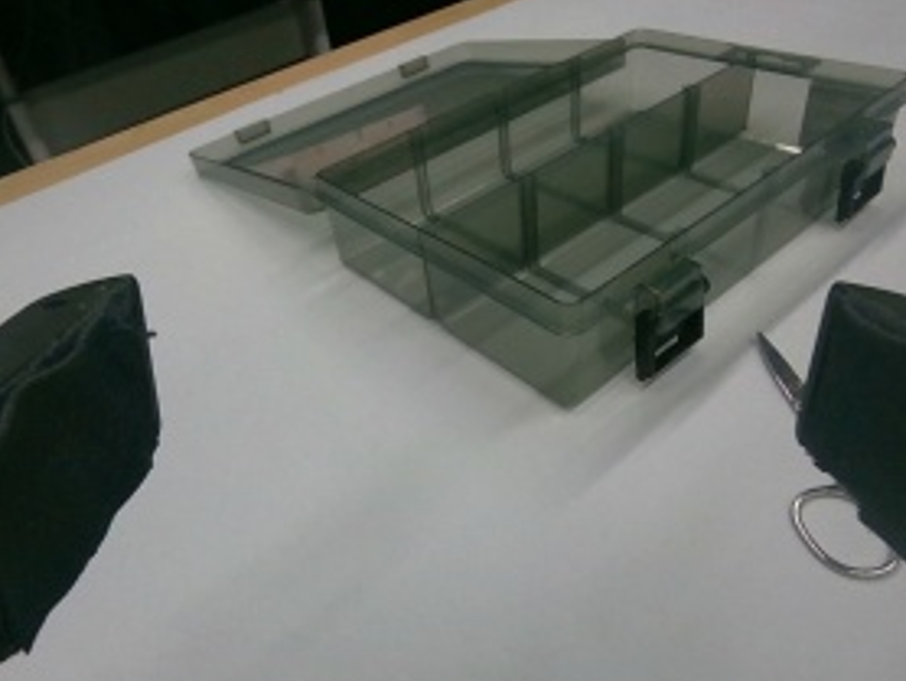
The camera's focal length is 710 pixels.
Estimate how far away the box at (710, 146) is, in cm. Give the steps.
Actual size ≈ 22.1 cm
Opposite edges: (373, 281), (900, 70)
Size in the image = √((900 - 373)² + (281 - 70)²) = 568 px
Depth = focal length × actual size / size in the image = 710 × 22.1 / 568 = 27.6 cm
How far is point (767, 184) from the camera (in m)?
0.23
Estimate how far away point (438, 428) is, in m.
0.22
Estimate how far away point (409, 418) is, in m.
0.22
